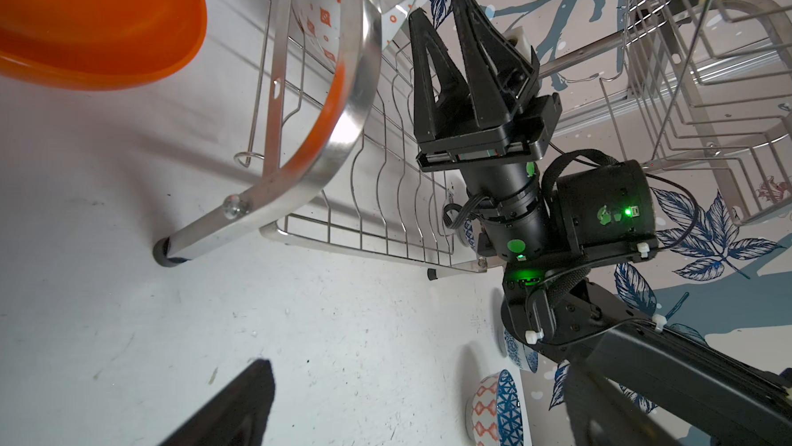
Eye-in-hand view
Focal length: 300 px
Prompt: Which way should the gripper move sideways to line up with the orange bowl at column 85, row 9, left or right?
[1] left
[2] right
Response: [1] left

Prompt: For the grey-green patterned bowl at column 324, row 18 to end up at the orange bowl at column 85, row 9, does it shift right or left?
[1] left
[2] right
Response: [1] left

